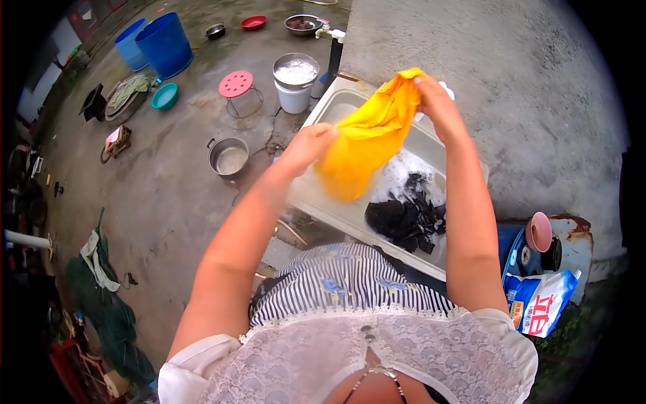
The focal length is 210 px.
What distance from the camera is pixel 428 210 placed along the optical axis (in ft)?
2.687

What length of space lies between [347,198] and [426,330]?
43.9 centimetres

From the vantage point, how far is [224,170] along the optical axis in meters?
1.646

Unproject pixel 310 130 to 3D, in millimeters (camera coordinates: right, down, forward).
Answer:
(-17, -137, 396)

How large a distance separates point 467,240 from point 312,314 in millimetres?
259

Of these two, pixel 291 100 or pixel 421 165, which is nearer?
pixel 421 165

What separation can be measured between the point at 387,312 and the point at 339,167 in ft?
1.111

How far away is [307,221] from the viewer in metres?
1.545

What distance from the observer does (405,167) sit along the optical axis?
0.878 meters

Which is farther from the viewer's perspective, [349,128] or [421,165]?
[421,165]

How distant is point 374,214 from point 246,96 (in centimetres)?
186.7

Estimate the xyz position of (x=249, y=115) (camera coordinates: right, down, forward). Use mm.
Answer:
(-685, -827, 1826)

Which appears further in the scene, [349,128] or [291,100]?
[291,100]

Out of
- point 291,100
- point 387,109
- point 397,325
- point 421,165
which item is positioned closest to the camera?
point 397,325

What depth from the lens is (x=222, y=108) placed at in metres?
1.842

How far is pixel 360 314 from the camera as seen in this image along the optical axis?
216 mm

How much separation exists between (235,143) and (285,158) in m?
1.537

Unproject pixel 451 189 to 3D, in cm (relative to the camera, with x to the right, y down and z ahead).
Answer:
(23.0, -1.8, 30.8)

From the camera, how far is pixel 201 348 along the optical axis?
0.145 metres

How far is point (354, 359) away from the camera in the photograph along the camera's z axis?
0.508 feet

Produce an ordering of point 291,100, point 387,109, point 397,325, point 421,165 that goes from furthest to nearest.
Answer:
point 291,100
point 421,165
point 387,109
point 397,325

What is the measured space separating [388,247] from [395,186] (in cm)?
33.4

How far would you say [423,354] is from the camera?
154 mm
